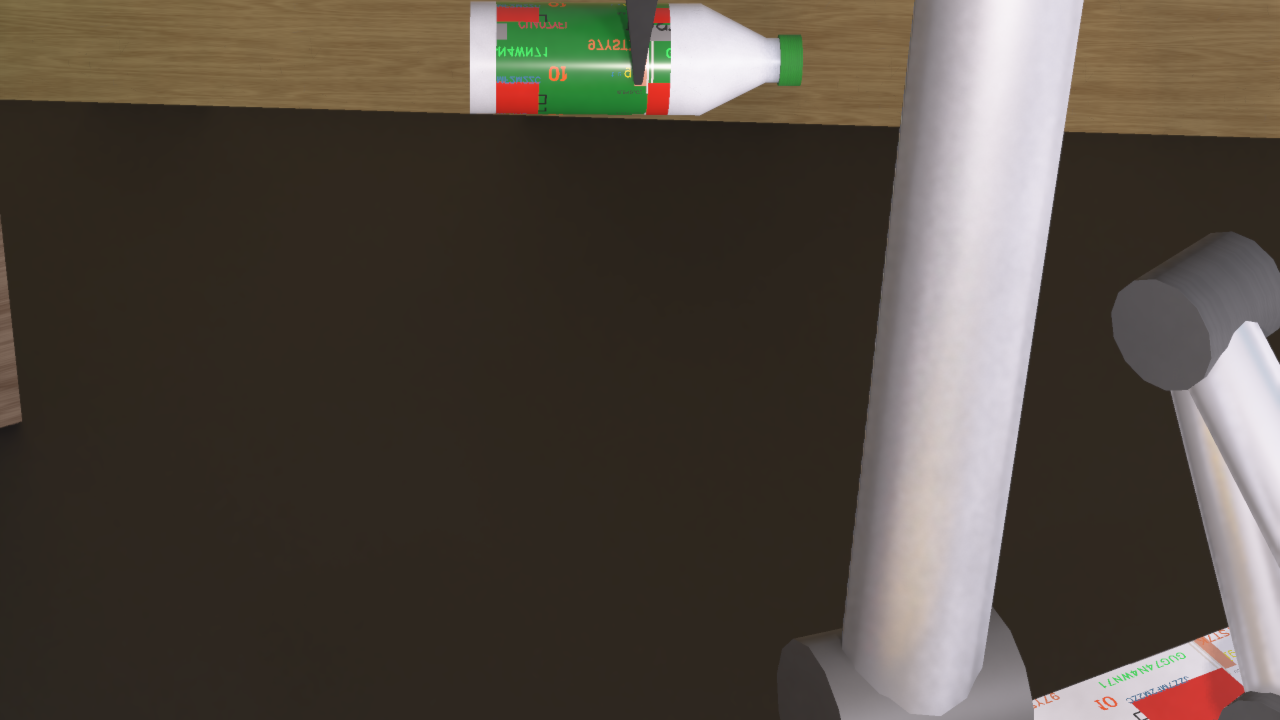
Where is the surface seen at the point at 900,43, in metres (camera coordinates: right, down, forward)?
(0.360, -0.438, 4.454)

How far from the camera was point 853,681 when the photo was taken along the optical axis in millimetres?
1609

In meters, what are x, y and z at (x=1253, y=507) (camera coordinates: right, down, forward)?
(0.301, 0.072, 1.582)

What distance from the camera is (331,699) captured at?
343.6 cm

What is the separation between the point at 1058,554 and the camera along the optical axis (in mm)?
3677

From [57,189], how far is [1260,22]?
165.5cm

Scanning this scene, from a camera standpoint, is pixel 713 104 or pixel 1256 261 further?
pixel 713 104

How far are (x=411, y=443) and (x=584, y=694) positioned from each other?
517mm

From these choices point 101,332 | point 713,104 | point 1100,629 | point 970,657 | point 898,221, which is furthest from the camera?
point 101,332

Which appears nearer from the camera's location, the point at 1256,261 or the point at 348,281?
the point at 1256,261

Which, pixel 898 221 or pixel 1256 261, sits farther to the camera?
pixel 1256 261

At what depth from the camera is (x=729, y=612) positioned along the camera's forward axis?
357.6 centimetres

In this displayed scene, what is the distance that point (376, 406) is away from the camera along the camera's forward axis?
3.910m

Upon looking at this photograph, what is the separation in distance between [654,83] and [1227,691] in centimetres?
52.6

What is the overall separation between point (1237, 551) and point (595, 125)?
2.937m

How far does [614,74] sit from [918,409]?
1.406 ft

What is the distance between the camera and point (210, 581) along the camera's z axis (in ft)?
11.838

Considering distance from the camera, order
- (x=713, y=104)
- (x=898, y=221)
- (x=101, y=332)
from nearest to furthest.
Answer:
(x=898, y=221) < (x=713, y=104) < (x=101, y=332)

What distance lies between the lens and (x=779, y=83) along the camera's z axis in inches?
74.19

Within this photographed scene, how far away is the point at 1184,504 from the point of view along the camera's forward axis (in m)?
3.764

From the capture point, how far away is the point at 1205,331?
1.573 metres

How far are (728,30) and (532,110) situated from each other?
0.403ft

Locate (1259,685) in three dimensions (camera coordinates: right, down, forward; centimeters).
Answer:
(31.8, 16.7, 165.5)
